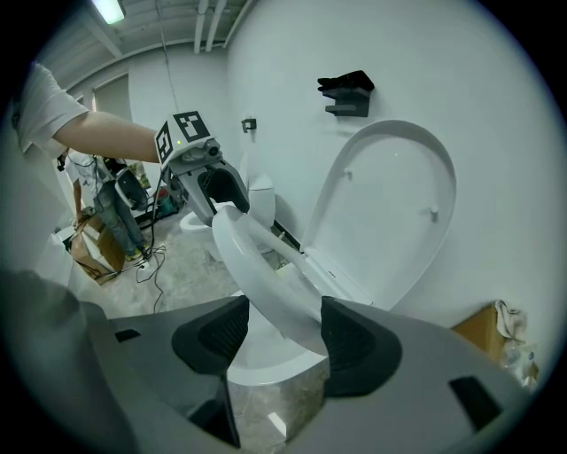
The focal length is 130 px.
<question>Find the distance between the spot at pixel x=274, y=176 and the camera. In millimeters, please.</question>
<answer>Around 1150 mm.</answer>
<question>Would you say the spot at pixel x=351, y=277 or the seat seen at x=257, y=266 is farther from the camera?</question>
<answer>The spot at pixel x=351, y=277, I'd say.</answer>
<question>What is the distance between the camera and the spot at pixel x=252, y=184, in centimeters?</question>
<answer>Roughly 81 cm.</answer>
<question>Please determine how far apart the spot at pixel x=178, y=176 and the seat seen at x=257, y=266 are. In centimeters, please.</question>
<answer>Around 18 cm, point to point.</answer>
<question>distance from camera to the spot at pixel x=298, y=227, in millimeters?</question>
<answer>The depth is 1065 mm.</answer>
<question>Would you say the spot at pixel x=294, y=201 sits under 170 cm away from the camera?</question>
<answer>Yes.</answer>
